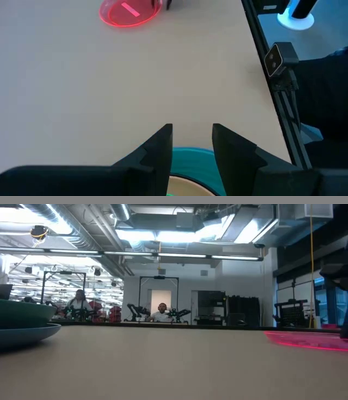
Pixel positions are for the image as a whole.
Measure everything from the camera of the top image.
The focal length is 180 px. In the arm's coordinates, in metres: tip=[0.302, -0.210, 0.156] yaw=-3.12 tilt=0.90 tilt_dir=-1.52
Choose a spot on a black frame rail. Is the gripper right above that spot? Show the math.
Black frame rail: at (286, 117)
Going straight down, the gripper lands at: (187, 173)
Error right in the picture ≈ 0.167 m
Error up in the picture ≈ 0.084 m
Picture right, in the arm's axes = (cos(yaw), sin(yaw)) = (cos(-3.12), sin(-3.12)) = (-1.000, -0.022)
Picture up, in the arm's axes = (-sin(yaw), cos(yaw)) = (0.022, -1.000)
Move = error right * picture right + error up * picture up = 0.167 * (-1.000, -0.022) + 0.084 * (0.022, -1.000) = (-0.165, -0.088) m
Goal = tip + move = (0.302, -0.210) + (-0.165, -0.088) = (0.137, -0.298) m
Length of the move = sqrt((-0.165)^2 + (-0.088)^2) = 0.187 m
Lined up (within 0.02 m)? 0.187 >= 0.02, so no
